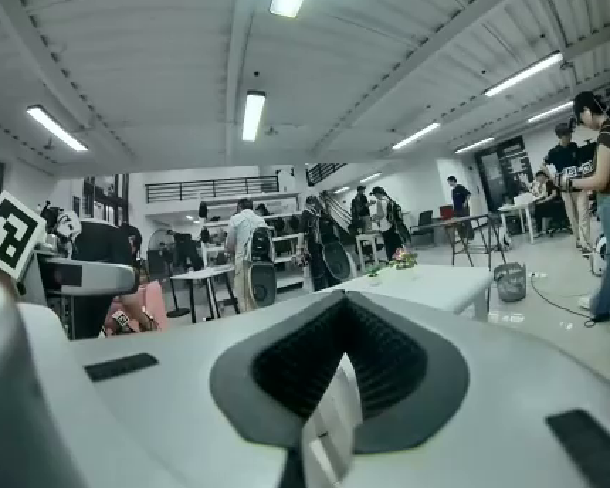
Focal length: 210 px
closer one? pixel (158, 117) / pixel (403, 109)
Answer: pixel (158, 117)
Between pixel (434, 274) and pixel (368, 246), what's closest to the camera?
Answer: pixel (434, 274)
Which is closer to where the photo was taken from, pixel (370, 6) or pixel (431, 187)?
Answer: pixel (370, 6)
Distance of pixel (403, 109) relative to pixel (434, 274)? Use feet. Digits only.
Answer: 11.5
